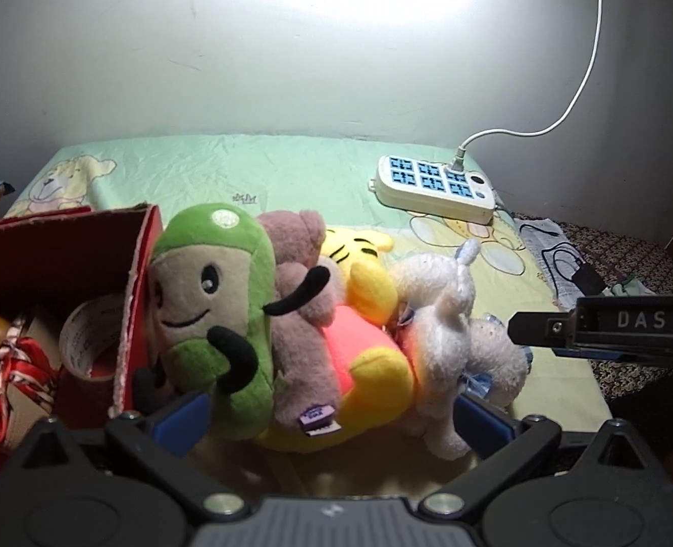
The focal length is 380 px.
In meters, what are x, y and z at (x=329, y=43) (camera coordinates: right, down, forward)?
(-0.011, -0.359, 0.507)

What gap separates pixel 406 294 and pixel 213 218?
0.473 feet

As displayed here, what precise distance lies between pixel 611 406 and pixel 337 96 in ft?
2.285

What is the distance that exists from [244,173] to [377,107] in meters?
0.260

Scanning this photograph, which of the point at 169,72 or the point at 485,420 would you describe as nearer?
the point at 485,420

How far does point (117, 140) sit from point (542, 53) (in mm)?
768

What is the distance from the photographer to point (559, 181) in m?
0.731

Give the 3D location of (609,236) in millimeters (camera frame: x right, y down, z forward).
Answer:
(743, -117, 826)

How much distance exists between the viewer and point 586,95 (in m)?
0.576

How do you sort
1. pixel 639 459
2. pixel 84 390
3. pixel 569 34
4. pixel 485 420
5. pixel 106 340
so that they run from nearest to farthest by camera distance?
pixel 639 459 < pixel 485 420 < pixel 84 390 < pixel 106 340 < pixel 569 34

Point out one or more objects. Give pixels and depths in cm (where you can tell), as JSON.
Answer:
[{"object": "red cardboard box", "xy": [21, 259], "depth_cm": 21.9}, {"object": "white rabbit", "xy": [445, 340], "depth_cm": 22.1}, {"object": "pink-brown bear", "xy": [303, 320]}, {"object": "yellow tiger", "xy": [365, 350], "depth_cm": 21.7}]

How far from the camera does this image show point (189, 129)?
57.4cm

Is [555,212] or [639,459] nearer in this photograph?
[639,459]

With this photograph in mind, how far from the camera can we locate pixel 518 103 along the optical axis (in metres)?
0.598

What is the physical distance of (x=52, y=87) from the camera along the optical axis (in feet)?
1.479

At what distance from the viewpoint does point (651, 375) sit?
51.3 centimetres

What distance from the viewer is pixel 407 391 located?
0.729 ft

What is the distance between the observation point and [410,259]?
0.282 meters
